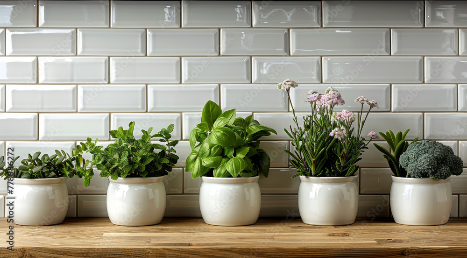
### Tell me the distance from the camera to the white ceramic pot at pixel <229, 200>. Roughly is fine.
93 cm

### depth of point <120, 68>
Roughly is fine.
105 cm

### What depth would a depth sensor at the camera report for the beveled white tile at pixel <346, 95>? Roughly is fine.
106 cm

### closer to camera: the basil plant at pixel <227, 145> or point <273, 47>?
the basil plant at pixel <227, 145>

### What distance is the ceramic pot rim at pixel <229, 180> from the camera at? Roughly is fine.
93 cm

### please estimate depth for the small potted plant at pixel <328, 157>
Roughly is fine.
96 cm

